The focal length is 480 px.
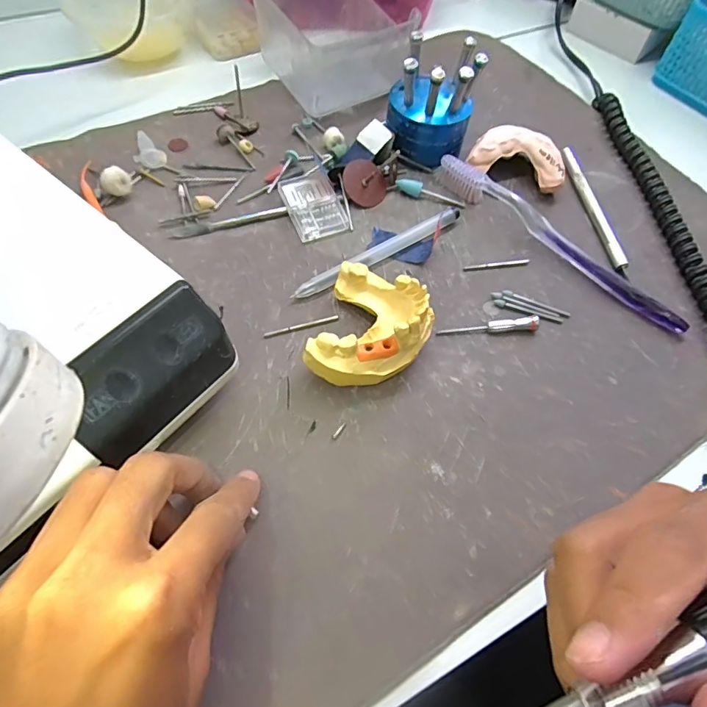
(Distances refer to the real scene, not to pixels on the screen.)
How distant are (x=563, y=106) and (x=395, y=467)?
35.1 cm

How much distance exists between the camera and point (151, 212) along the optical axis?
313mm

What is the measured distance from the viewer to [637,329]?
29.2cm

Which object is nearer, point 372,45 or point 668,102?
point 372,45

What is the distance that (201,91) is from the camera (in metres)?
0.379

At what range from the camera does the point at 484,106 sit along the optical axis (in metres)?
0.399

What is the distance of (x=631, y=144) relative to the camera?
1.198 ft

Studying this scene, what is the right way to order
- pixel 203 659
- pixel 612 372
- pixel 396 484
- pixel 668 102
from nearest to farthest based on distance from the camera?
pixel 203 659 < pixel 396 484 < pixel 612 372 < pixel 668 102

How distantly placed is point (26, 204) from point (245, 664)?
0.222 metres

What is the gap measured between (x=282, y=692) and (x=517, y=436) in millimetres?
158

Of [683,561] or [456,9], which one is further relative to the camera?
[456,9]

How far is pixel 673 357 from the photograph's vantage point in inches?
11.20

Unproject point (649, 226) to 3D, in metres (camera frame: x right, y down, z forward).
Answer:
(0.209, -0.090, 0.339)

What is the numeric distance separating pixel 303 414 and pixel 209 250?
128 millimetres

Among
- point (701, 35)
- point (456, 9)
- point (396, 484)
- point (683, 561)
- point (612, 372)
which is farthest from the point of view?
point (456, 9)

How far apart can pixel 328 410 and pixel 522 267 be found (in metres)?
0.161

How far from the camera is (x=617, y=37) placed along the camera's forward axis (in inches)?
17.40

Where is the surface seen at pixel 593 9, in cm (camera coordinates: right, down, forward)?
(22.3, -32.0, 44.5)

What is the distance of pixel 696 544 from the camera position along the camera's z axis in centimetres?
13.1

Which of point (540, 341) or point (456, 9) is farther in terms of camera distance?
point (456, 9)

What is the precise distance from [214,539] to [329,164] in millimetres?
267

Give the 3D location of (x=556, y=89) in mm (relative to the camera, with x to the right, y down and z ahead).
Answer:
(178, -231, 419)

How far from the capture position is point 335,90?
0.365 meters
